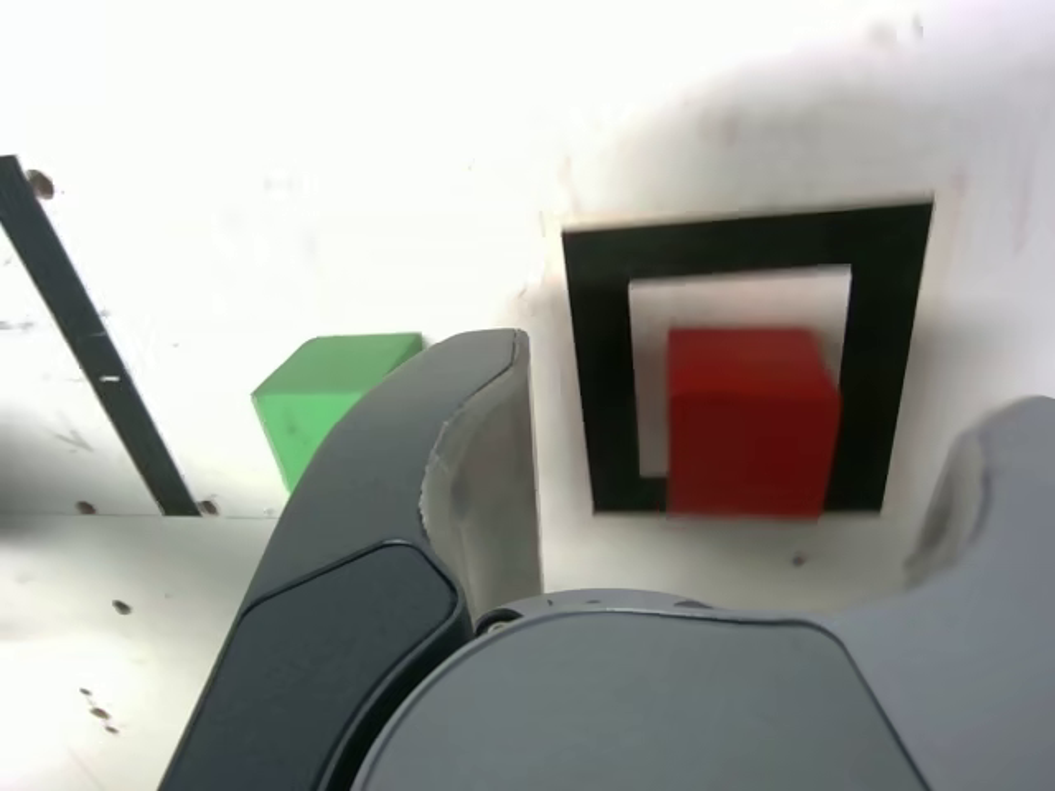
Going by the photo, to move the black strip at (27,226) to where the red cube at (752,394) is, would you go right or left? right
The green cube at (332,371) stays put; if you carried the red cube at (752,394) there, would you move it right or left across the image? left
Quick check: is the red cube at (752,394) narrow enough for fingers that open to 2.1 centimetres? nope
To put the black strip at the green cube at (332,371), which way in the frame must it move? Answer with up or down. down
Answer down or up: on screen, which way is the black strip from the red cube at (752,394)? up
